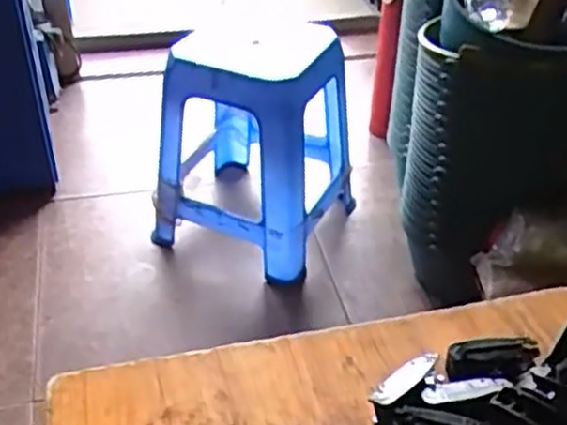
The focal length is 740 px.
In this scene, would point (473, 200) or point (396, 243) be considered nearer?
point (473, 200)

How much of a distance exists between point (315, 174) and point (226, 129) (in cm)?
23.9

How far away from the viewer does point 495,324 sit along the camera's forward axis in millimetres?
436

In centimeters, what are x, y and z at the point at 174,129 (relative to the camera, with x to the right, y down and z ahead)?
(-21.5, -16.3, 145.7)

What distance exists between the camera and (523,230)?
126.3 cm

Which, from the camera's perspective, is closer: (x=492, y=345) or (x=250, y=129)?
(x=492, y=345)

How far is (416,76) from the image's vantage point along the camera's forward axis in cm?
142.2

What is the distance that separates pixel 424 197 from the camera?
1.406 metres

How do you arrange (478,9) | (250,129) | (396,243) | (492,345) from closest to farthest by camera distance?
(492,345) → (478,9) → (396,243) → (250,129)

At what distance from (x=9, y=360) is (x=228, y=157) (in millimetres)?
759

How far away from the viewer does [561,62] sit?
1.195 metres

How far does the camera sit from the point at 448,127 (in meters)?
1.295

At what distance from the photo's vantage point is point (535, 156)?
4.326 feet

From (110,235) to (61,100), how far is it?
0.542 metres

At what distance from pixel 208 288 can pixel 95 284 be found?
243 millimetres

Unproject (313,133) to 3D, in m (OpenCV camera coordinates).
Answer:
(0.068, -0.180, 1.714)

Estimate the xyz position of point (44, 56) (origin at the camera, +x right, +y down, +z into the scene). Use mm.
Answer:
(-608, -395, 1895)

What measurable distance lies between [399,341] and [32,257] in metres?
1.149

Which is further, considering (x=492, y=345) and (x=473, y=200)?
(x=473, y=200)

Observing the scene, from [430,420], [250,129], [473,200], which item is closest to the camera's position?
[430,420]

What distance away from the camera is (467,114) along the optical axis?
4.181 ft

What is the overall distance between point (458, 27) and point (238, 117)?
0.640m

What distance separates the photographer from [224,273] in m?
1.606
